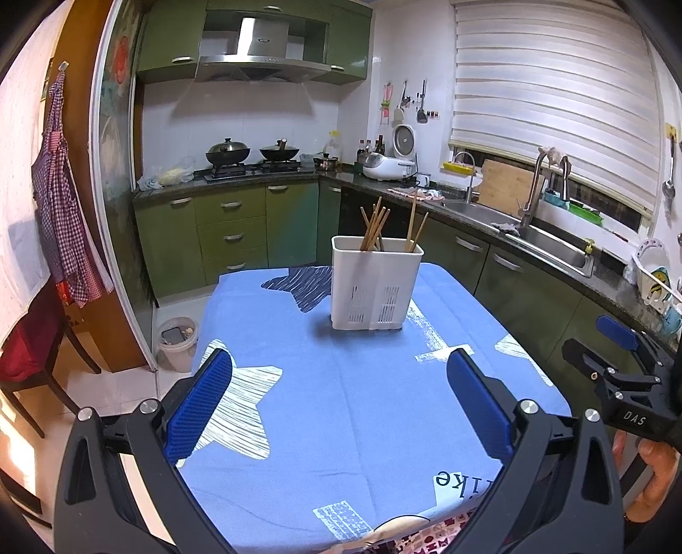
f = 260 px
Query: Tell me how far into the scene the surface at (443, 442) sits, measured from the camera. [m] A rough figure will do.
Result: 0.3 m
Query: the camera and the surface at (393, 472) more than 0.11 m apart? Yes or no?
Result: yes
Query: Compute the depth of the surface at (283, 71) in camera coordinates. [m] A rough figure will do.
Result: 1.4 m
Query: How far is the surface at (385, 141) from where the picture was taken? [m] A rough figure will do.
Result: 1.8 m
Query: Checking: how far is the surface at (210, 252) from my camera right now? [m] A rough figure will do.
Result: 1.6 m
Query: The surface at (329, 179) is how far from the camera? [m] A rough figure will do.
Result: 1.7 m
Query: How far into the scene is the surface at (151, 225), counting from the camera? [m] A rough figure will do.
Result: 1.3 m
